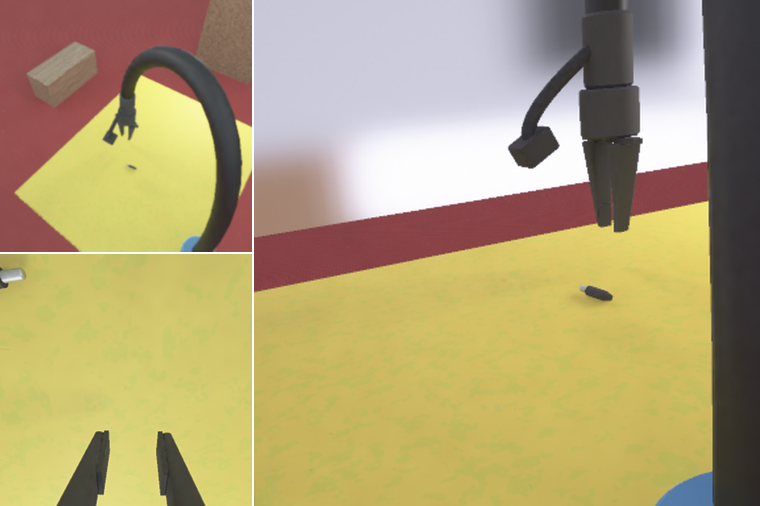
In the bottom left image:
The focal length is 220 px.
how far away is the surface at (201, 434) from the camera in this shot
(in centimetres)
approximately 15.8 centimetres
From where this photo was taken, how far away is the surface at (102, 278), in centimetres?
approximately 11.2 centimetres
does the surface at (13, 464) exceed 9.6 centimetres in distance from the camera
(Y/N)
Y
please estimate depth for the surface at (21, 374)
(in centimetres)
approximately 13.9 centimetres
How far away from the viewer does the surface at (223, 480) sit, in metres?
approximately 0.181 metres
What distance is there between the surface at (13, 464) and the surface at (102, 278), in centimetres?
approximately 15.6 centimetres
